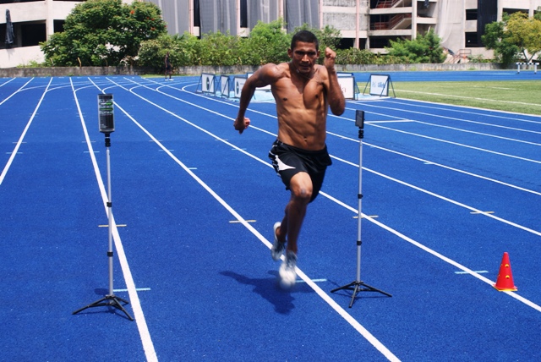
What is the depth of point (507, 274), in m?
6.26
